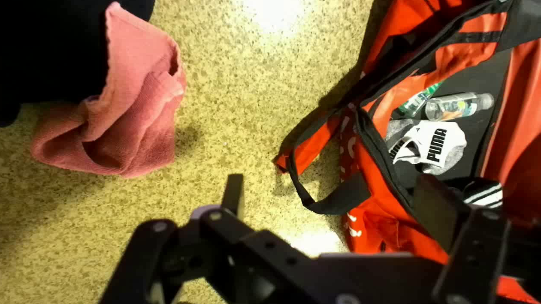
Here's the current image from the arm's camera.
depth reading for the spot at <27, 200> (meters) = 0.378
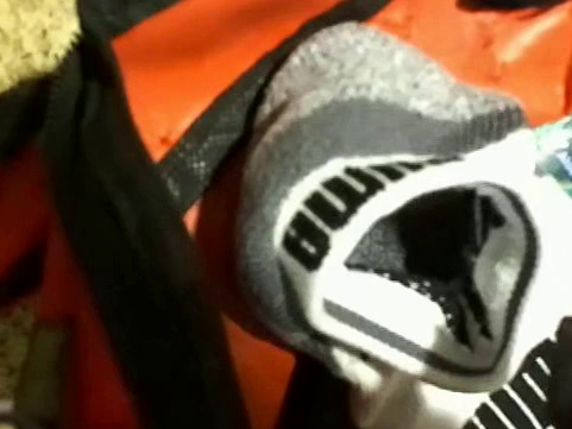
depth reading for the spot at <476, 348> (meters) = 0.198
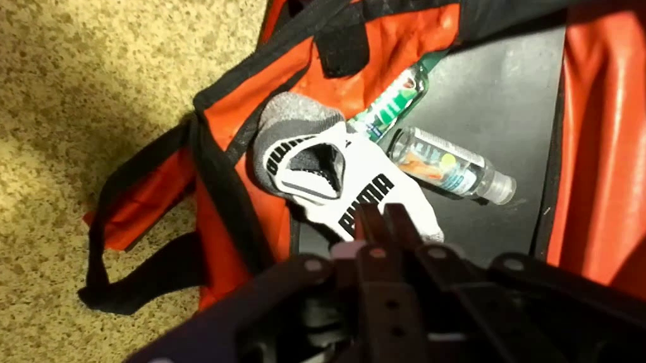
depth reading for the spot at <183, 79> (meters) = 0.353
